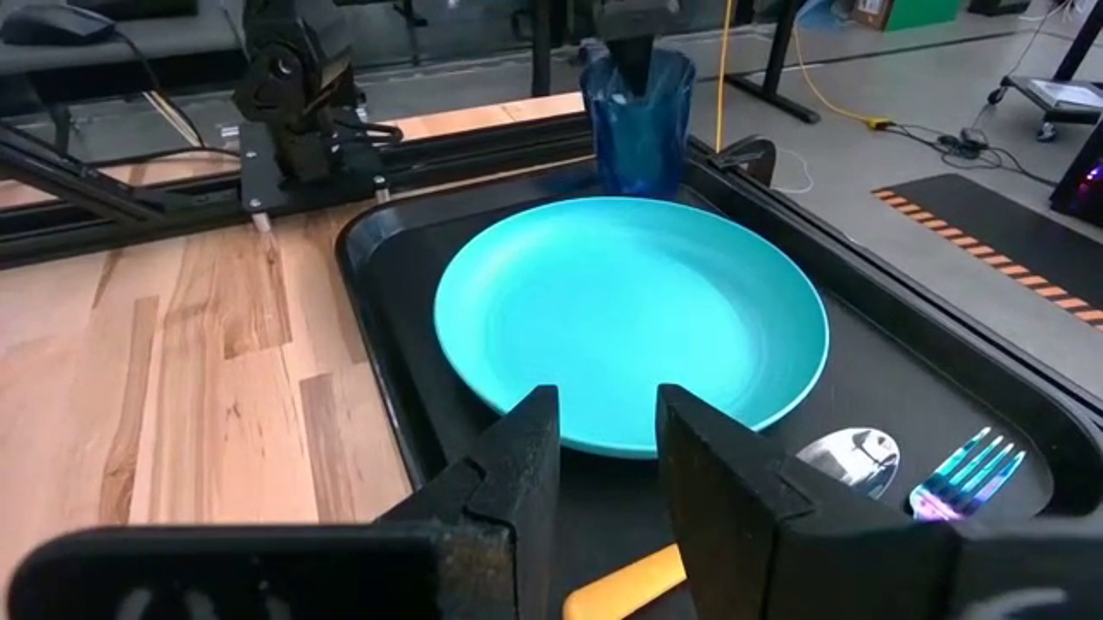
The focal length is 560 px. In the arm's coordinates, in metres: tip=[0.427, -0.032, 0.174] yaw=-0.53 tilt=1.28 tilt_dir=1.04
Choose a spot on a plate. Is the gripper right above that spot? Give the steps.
Plate: pixel (614, 295)
Where the gripper would land: below the image
Offset right in the image ≈ 0.029 m
Offset up in the image ≈ 0.265 m
Image right, in the arm's axes = (cos(yaw), sin(yaw)) = (cos(-0.53), sin(-0.53)) = (0.863, -0.506)
Image up, in the arm's axes = (-sin(yaw), cos(yaw)) = (0.506, 0.863)
Move = offset right × image right + offset up × image up = 0.029 × (0.863, -0.506) + 0.265 × (0.506, 0.863) = (0.159, 0.214) m
Target = tip + move = (0.427, -0.032) + (0.159, 0.214) = (0.586, 0.182) m
Length of the move = √(0.159² + 0.214²) = 0.267 m
Lined up (within 0.02 m)? 0.267 ≥ 0.02, so no
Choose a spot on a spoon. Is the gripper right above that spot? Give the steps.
Spoon: pixel (855, 453)
Where the gripper would land: below the image
Offset right in the image ≈ 0.144 m
Offset up in the image ≈ 0.111 m
Image right, in the arm's axes = (cos(yaw), sin(yaw)) = (cos(-0.53), sin(-0.53)) = (0.863, -0.506)
Image up, in the arm's axes = (-sin(yaw), cos(yaw)) = (0.506, 0.863)
Move = offset right × image right + offset up × image up = 0.144 × (0.863, -0.506) + 0.111 × (0.506, 0.863) = (0.180, 0.023) m
Target = tip + move = (0.427, -0.032) + (0.180, 0.023) = (0.607, -0.009) m
Length of the move = √(0.180² + 0.023²) = 0.181 m
Lined up (within 0.02 m)? 0.181 ≥ 0.02, so no
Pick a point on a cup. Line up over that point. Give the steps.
Cup: pixel (641, 121)
Where the gripper would land: below the image
Offset right in the image ≈ 0.056 m
Offset up in the image ≈ 0.385 m
Image right, in the arm's axes = (cos(yaw), sin(yaw)) = (cos(-0.53), sin(-0.53)) = (0.863, -0.506)
Image up, in the arm's axes = (-sin(yaw), cos(yaw)) = (0.506, 0.863)
Move = offset right × image right + offset up × image up = 0.056 × (0.863, -0.506) + 0.385 × (0.506, 0.863) = (0.243, 0.304) m
Target = tip + move = (0.427, -0.032) + (0.243, 0.304) = (0.670, 0.272) m
Length of the move = √(0.243² + 0.304²) = 0.389 m
Lined up already (within 0.02 m)? 0.389 ≥ 0.02, so no
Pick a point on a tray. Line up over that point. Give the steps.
Tray: pixel (924, 379)
Where the gripper would land: below the image
Offset right in the image ≈ 0.227 m
Offset up in the image ≈ 0.188 m
Image right, in the arm's axes = (cos(yaw), sin(yaw)) = (cos(-0.53), sin(-0.53)) = (0.863, -0.506)
Image up, in the arm's axes = (-sin(yaw), cos(yaw)) = (0.506, 0.863)
Move = offset right × image right + offset up × image up = 0.227 × (0.863, -0.506) + 0.188 × (0.506, 0.863) = (0.291, 0.047) m
Target = tip + move = (0.427, -0.032) + (0.291, 0.047) = (0.718, 0.015) m
Length of the move = √(0.291² + 0.047²) = 0.295 m
Lined up already (within 0.02 m)? 0.295 ≥ 0.02, so no
